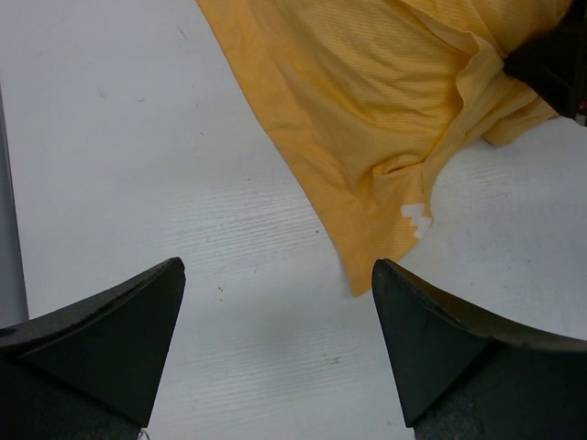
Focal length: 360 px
Input: What distance is point (182, 192) from the camera at? (Unit: mm) Answer in JSON.
Output: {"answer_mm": 360}
Input: Tell me the distance from the camera to point (116, 273). (Unit: mm) Answer in JSON.
Output: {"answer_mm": 348}
Input: In this image, is point (225, 414) over 600 mm away from the camera? Answer in JSON.
Output: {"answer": false}
Input: Depth estimate for point (254, 366), please. (Unit: mm) Answer in JSON.
Output: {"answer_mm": 344}
Input: Camera-to-point (20, 312) range? (Unit: mm) Answer in JSON.
Output: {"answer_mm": 342}
Input: Tell me the distance from the viewpoint to point (138, 390). (Unit: mm) Answer in JSON.
Output: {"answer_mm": 106}
